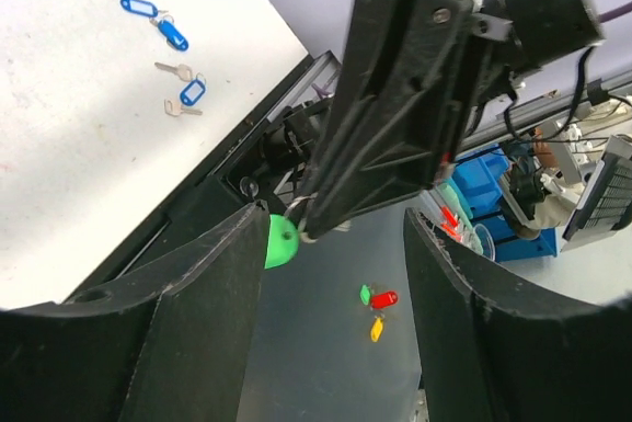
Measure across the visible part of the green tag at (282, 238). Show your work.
True span ≈ 2.0 cm
Endpoints: (280, 265), (285, 218)
Span in the image = √((285 - 280)² + (265 - 218)²) = 47 px
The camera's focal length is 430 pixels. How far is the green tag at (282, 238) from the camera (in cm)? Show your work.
Distance from the camera = focal length · true span / span in the image = 430 · 2.0 / 47 = 18.3 cm
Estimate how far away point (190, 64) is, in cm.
59.8
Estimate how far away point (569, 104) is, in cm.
72.7
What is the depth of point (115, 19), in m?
0.53
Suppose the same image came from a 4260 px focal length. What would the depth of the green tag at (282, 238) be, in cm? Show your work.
Distance from the camera = focal length · true span / span in the image = 4260 · 2.0 / 47 = 181.3 cm
